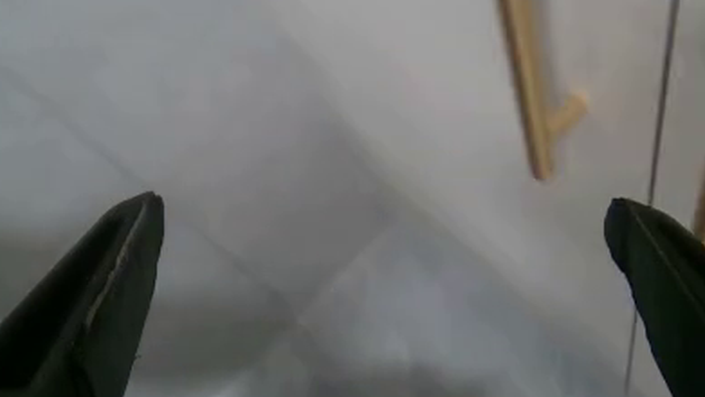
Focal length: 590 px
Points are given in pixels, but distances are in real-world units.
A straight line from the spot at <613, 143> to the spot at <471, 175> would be 0.20 m long.
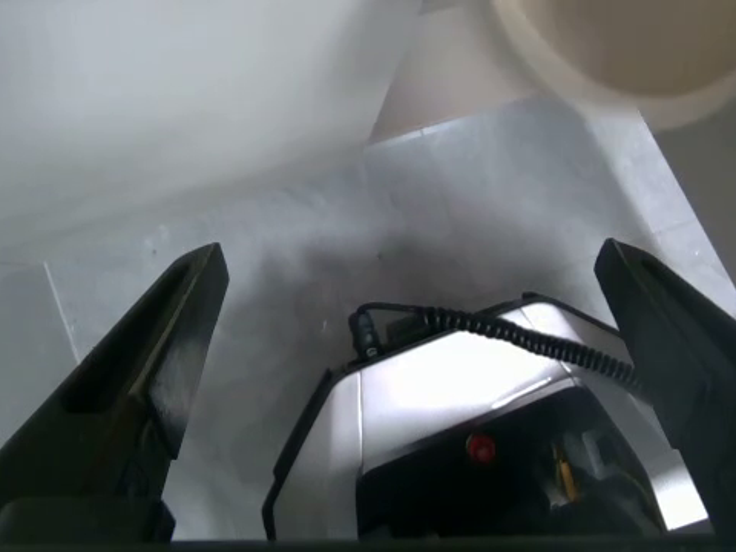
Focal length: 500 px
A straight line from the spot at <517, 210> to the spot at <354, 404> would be 0.41 m long.
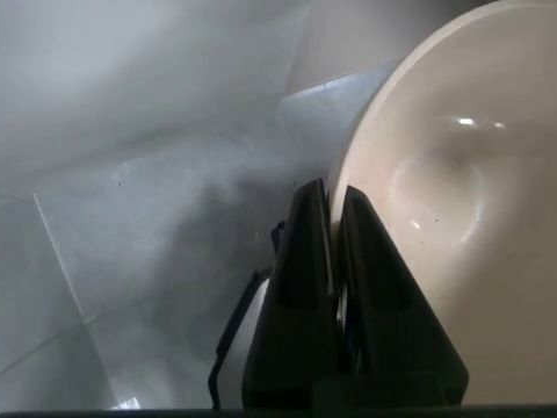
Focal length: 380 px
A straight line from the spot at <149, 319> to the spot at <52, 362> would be 0.15 m long.
